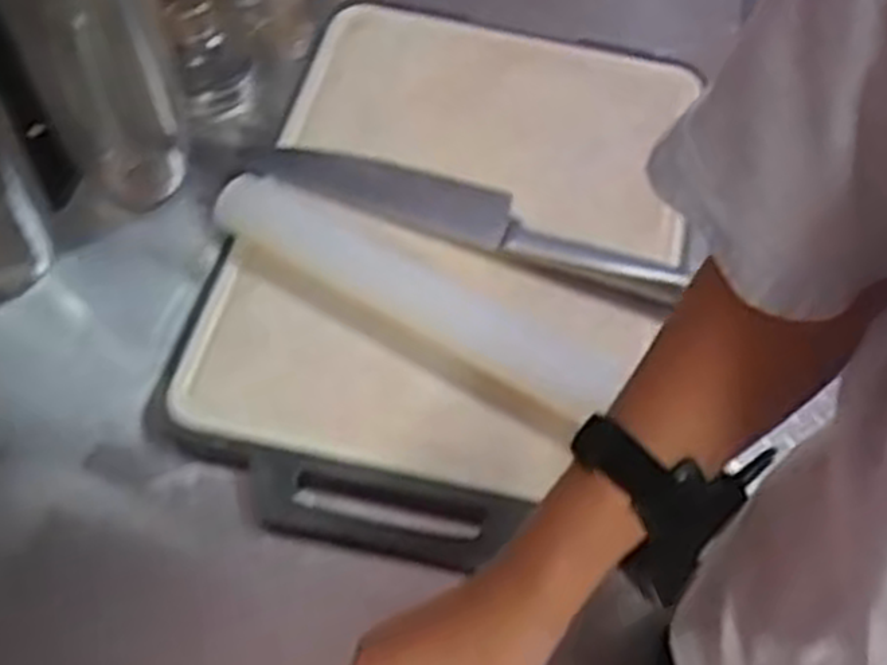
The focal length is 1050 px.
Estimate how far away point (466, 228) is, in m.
0.711
